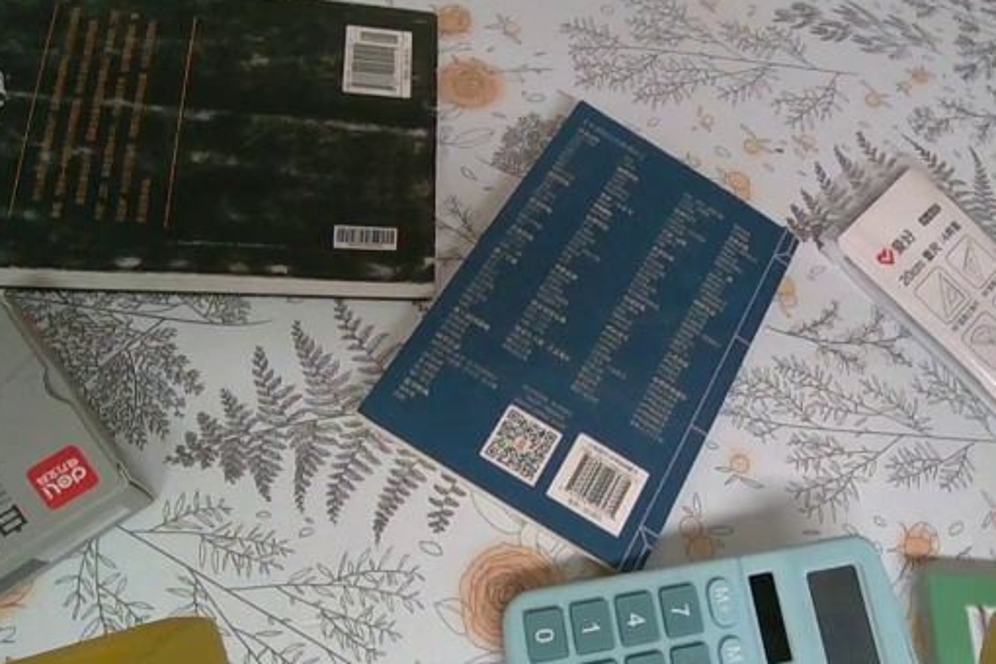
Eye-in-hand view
Prompt: Reading the picture upward from its lower edge, which comes last, the blue booklet or the dark book?
Response: The dark book

Prompt: Going left to right through the image, is the dark book the first of the dark book and the blue booklet you would count?
Response: Yes

Prompt: When the wrist drifts left in the image from above the blue booklet, is it going toward or away from the dark book?
Response: Toward

Prompt: Is the grey box at column 18, row 456's pixel x-coordinate greater than half the image width?
Response: No

